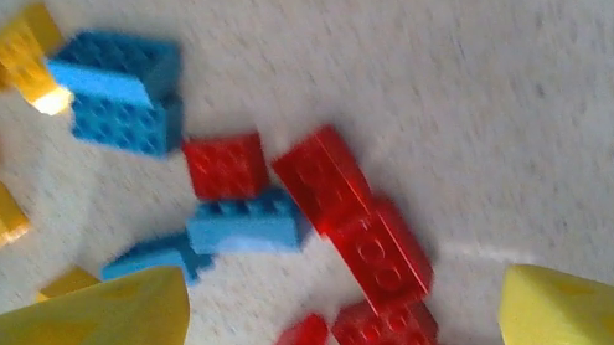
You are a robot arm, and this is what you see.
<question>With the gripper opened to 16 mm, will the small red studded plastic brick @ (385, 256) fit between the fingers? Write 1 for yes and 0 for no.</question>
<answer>0</answer>
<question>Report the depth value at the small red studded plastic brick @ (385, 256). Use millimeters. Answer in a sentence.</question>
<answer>Looking through the camera, the small red studded plastic brick @ (385, 256) is about 239 mm away.</answer>
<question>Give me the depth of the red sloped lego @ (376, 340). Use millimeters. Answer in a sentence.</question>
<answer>The photo places the red sloped lego @ (376, 340) at a depth of 253 mm.</answer>
